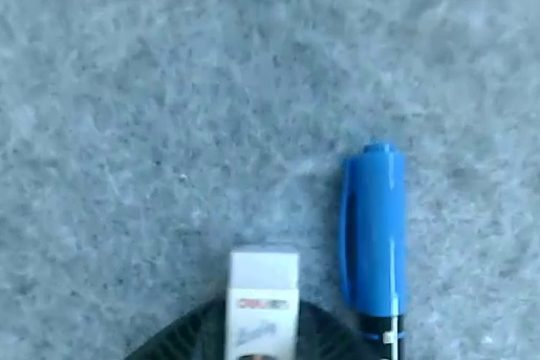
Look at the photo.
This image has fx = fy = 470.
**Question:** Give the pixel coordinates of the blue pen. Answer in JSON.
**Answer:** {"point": [372, 225]}

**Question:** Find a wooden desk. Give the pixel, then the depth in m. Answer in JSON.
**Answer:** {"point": null, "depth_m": null}

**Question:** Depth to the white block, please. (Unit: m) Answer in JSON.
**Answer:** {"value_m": 0.106}

